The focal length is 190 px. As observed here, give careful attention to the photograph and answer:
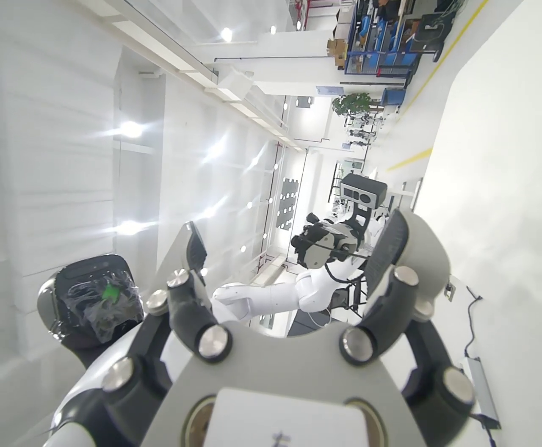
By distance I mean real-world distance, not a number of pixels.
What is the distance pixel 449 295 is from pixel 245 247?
6.49 meters

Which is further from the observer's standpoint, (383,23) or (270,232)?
(270,232)

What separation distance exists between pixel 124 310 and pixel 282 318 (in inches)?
229.59

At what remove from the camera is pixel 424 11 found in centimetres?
275.9

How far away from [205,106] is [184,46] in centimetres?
123.1

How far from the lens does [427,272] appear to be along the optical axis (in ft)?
0.24

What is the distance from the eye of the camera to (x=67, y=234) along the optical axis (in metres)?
3.31

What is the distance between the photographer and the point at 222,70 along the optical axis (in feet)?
15.04

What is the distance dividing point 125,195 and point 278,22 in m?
6.42

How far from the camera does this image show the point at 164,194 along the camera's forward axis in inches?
179.15

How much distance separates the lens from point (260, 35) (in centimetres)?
476.8

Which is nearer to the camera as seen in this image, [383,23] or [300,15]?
[383,23]

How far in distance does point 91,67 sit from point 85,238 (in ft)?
10.02

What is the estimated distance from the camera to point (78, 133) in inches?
128.25

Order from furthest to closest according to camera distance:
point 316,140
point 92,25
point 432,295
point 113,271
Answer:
point 316,140 > point 92,25 > point 113,271 > point 432,295

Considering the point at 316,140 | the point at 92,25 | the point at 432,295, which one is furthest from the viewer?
the point at 316,140

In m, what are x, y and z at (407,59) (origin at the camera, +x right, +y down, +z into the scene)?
(2.394, -2.968, 3.760)

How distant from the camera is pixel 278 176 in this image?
8.56 metres

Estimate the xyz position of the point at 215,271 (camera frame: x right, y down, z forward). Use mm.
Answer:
(-2330, 2040, 6125)

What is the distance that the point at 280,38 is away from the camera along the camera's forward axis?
15.043 feet

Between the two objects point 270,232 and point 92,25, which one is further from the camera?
point 270,232

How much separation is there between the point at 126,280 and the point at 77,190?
14.272 ft

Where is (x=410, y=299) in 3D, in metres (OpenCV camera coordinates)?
(0.043, 0.032, 0.067)
